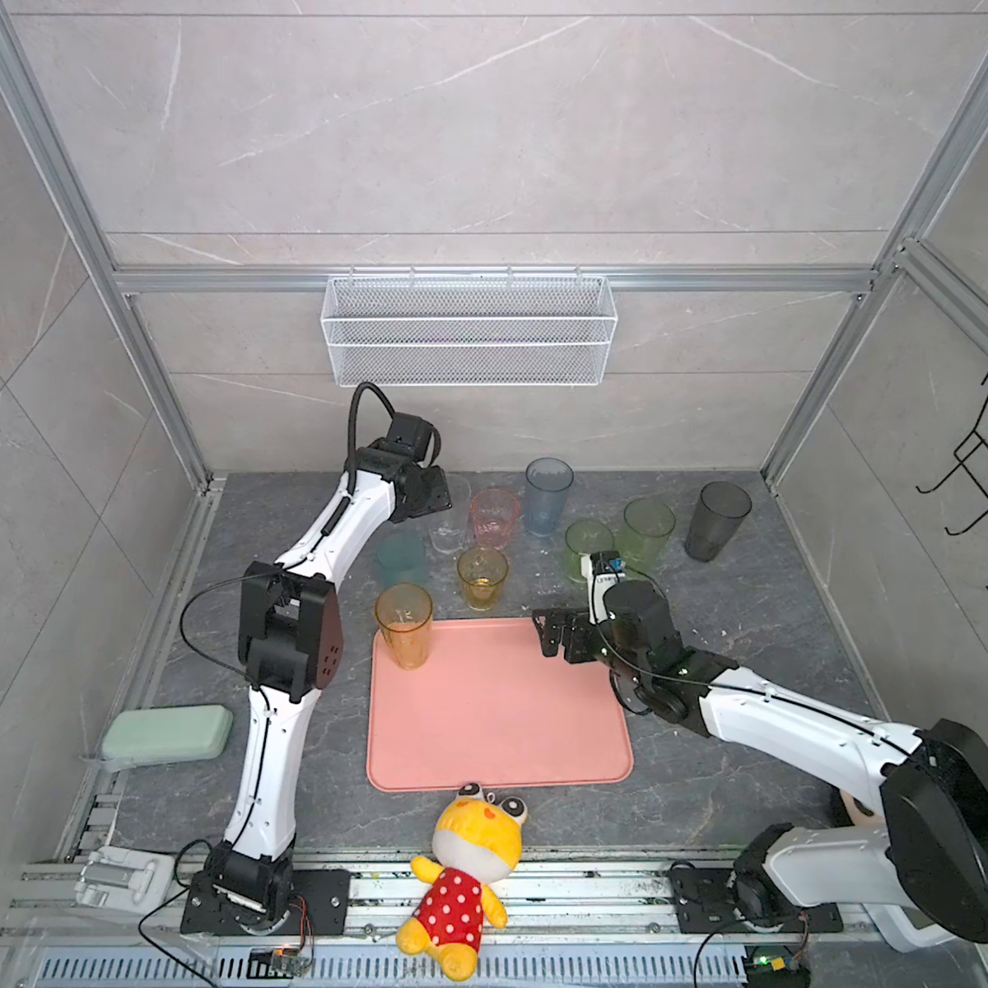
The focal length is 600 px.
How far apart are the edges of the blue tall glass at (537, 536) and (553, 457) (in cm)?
15.3
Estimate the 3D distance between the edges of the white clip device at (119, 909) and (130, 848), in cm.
6.7
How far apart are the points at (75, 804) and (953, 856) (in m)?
1.028
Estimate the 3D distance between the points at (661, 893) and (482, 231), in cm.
94.2
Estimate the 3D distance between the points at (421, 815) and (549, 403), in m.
0.748
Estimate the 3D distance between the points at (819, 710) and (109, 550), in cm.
99.3
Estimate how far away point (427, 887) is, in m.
0.734
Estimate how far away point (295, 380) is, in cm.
109.7
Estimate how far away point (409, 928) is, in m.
0.686
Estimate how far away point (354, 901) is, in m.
0.759
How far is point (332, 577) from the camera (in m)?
0.621
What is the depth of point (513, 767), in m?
0.850
